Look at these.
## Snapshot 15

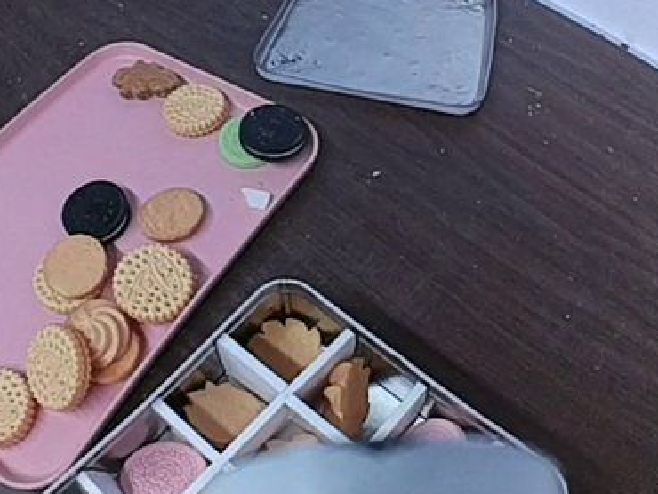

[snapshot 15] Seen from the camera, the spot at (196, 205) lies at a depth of 0.381 m.
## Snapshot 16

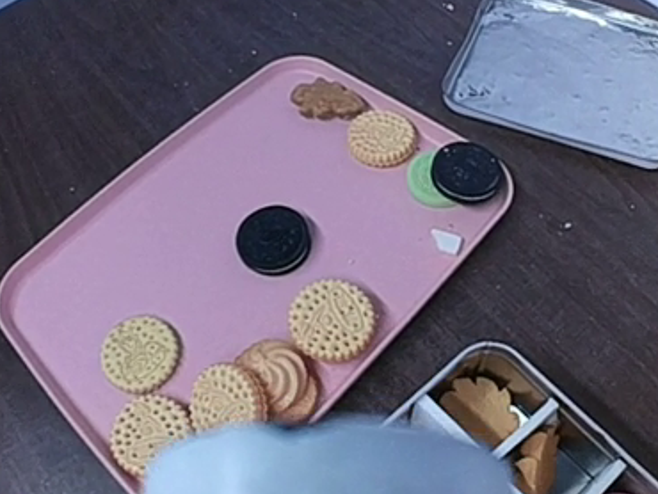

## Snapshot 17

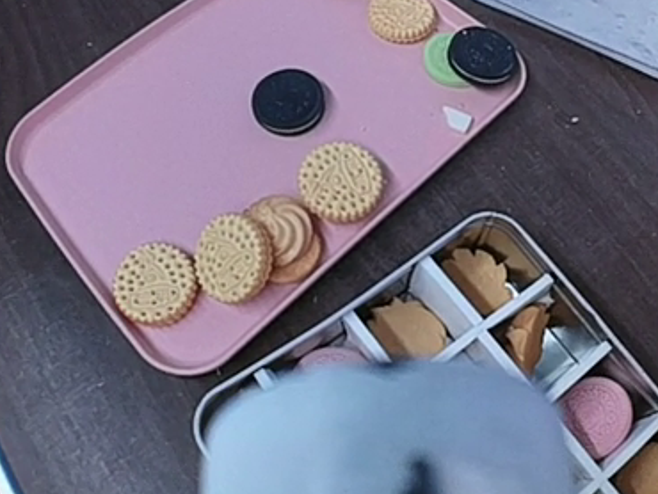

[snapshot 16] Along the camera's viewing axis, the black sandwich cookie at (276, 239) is 0.369 m out.
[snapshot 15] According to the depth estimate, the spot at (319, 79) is 0.457 m from the camera.
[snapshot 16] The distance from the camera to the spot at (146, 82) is 0.483 m.
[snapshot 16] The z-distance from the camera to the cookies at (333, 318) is 0.328 m.
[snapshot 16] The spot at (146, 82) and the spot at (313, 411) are 0.318 m apart.
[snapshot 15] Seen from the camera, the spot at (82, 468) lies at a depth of 0.251 m.
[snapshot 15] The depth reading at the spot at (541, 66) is 0.481 m.
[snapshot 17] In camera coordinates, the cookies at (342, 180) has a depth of 0.335 m.
